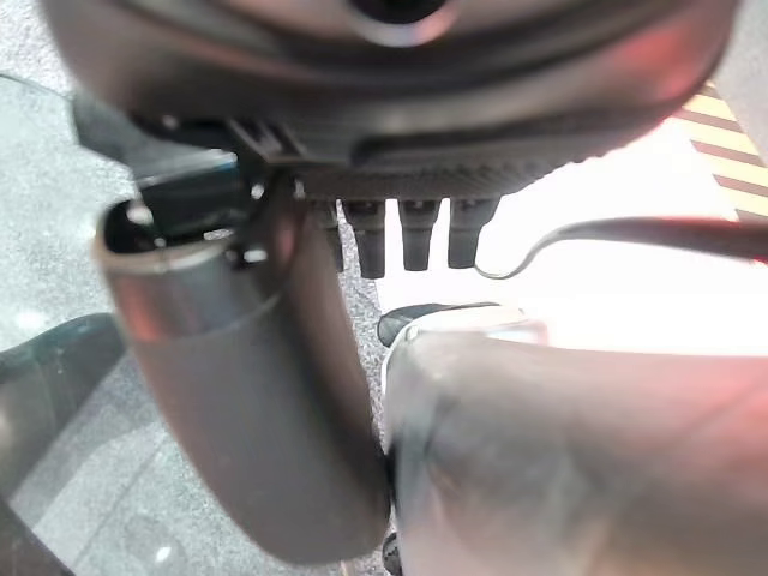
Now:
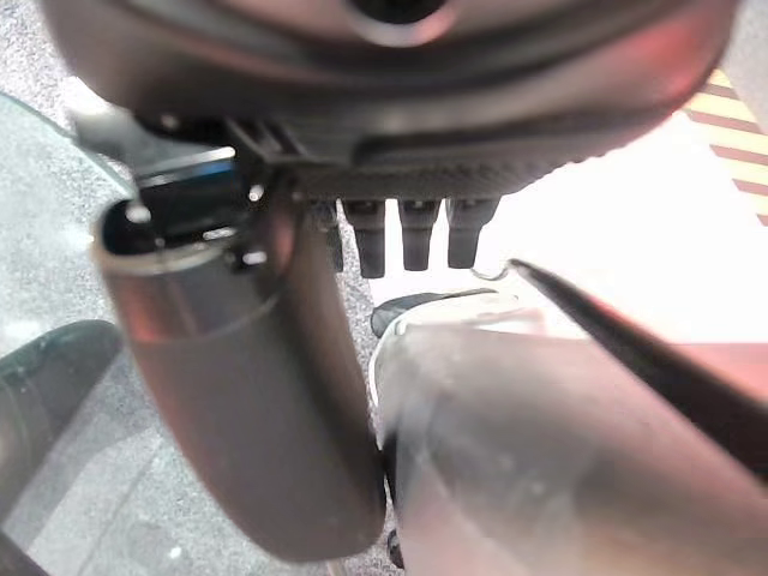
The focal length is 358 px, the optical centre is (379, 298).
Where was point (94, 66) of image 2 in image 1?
on the gripper
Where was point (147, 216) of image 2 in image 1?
on the gripper
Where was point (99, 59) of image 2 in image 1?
on the gripper
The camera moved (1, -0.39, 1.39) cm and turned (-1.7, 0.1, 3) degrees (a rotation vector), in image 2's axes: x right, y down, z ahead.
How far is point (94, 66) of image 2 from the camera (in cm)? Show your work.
Same point in image 1: it moves with the camera, so can't triangulate
Depth by eye ≈ 4.3 cm
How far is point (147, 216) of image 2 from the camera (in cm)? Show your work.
Same point in image 1: it moves with the camera, so can't triangulate
Depth by eye ≈ 5.3 cm
